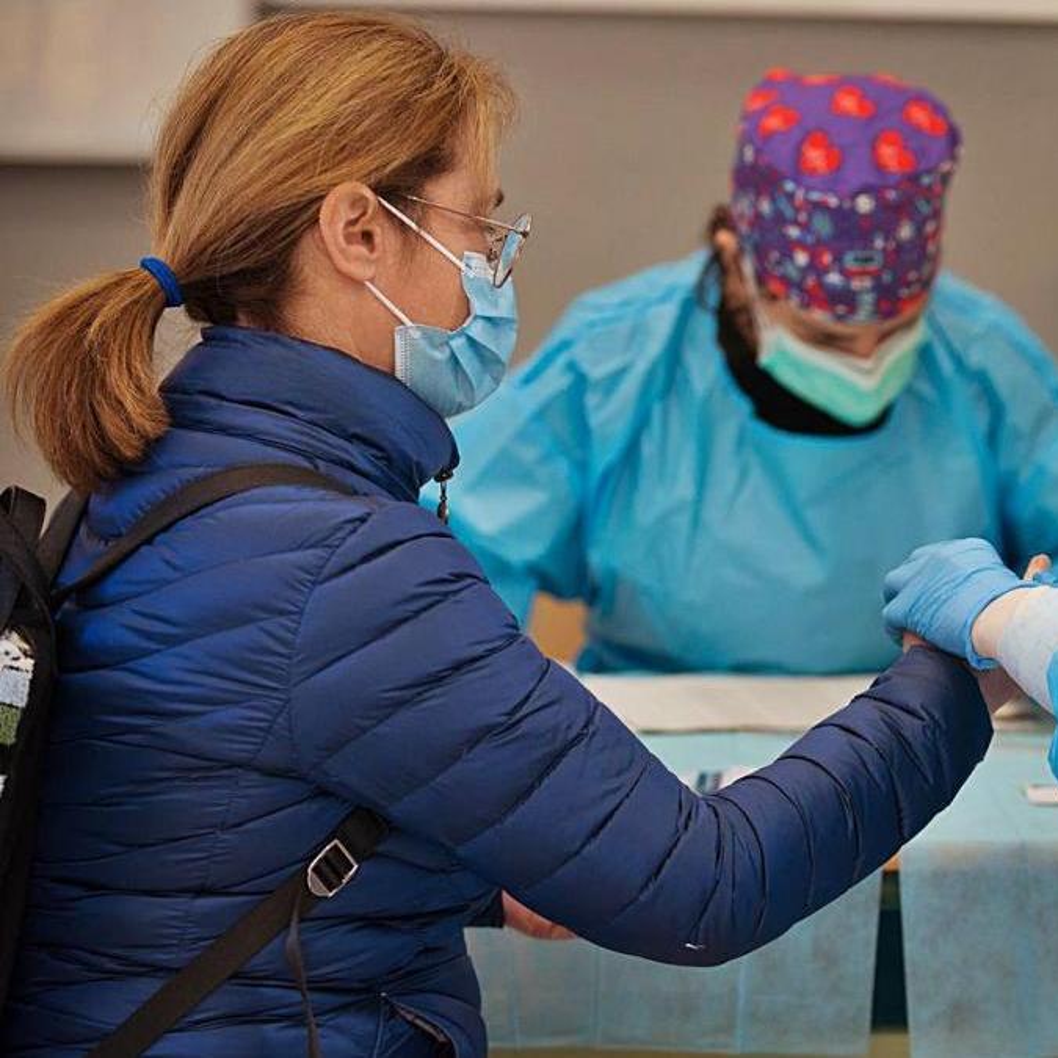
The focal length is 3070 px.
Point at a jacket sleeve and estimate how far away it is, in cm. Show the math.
Location: (585, 778)
Edge pixels: (292, 676), (895, 845)
Apparent size = √((895 - 292)² + (845 - 676)²) = 626 px
Actual size ≈ 38.7 cm
Depth = focal length × actual size / apparent size = 3070 × 38.7 / 626 = 189.8 cm
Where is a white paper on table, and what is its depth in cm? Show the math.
Location: (724, 701)
Edge pixels: (596, 696), (872, 682)
Apparent size = √((872 - 596)² + (696 - 682)²) = 276 px
Actual size ≈ 25.4 cm
Depth = focal length × actual size / apparent size = 3070 × 25.4 / 276 = 282.5 cm
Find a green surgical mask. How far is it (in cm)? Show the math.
Location: (840, 372)
Edge pixels: (759, 362), (911, 380)
Apparent size = √((911 - 759)² + (380 - 362)²) = 153 px
Actual size ≈ 14.7 cm
Depth = focal length × actual size / apparent size = 3070 × 14.7 / 153 = 295.0 cm
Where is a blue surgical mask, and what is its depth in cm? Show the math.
Location: (460, 348)
Edge pixels: (450, 417), (458, 259)
Apparent size = √((458 - 450)² + (417 - 259)²) = 158 px
Actual size ≈ 10.6 cm
Depth = focal length × actual size / apparent size = 3070 × 10.6 / 158 = 206.0 cm
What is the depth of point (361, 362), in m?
1.982
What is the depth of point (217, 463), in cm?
191.3
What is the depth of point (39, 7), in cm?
382.1
